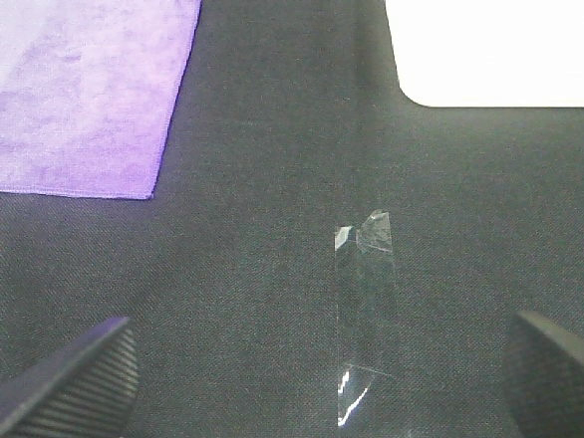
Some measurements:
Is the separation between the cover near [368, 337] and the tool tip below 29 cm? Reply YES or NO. YES
